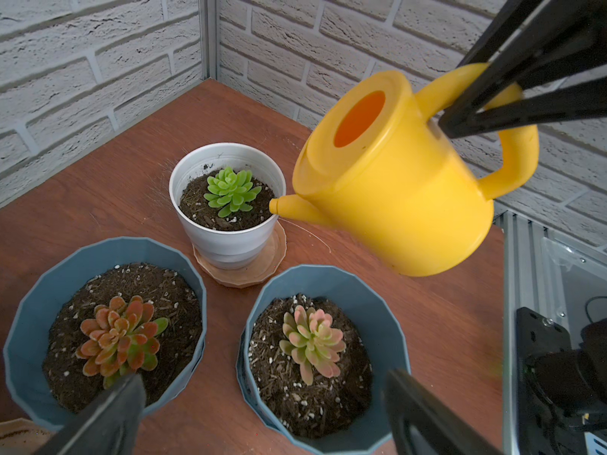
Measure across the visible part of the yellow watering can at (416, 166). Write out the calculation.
Real size ~ 12.5 cm
Edge pixels: (335, 105), (492, 223)
Apparent size = sqrt((492 - 335)**2 + (223 - 105)**2) = 196 px
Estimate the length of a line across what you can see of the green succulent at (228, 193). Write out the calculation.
Real size ~ 6.0 cm
Edge pixels: (208, 204), (251, 182)
Apparent size = sqrt((251 - 208)**2 + (204 - 182)**2) = 48 px
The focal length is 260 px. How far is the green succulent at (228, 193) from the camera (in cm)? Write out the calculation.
Depth = focal length * real size / apparent size = 260 * 6.0 / 48 = 32.5 cm
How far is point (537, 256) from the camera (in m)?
0.474
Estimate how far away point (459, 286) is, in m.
0.419
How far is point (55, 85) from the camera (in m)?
0.392
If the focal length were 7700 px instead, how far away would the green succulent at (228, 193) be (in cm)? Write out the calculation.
Depth = focal length * real size / apparent size = 7700 * 6.0 / 48 = 962.5 cm
